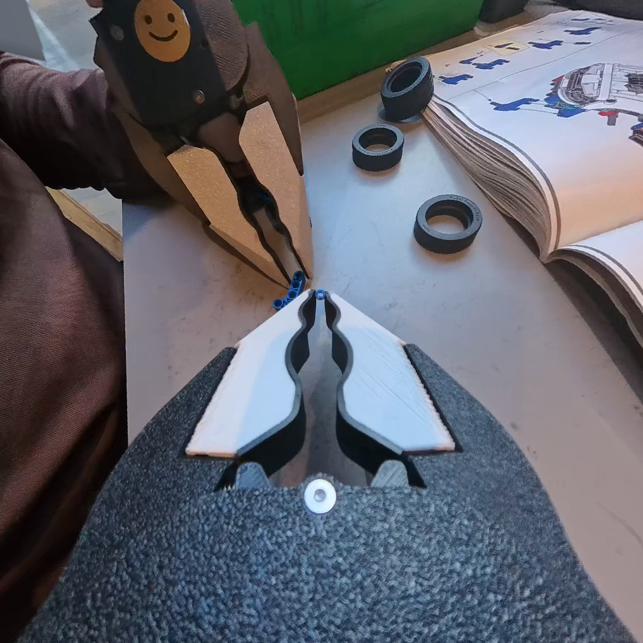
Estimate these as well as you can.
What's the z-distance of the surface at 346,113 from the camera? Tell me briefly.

Somewhere near 27.3 cm.

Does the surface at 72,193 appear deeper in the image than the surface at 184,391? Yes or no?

yes

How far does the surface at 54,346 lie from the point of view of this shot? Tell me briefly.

Approximately 19.1 cm.

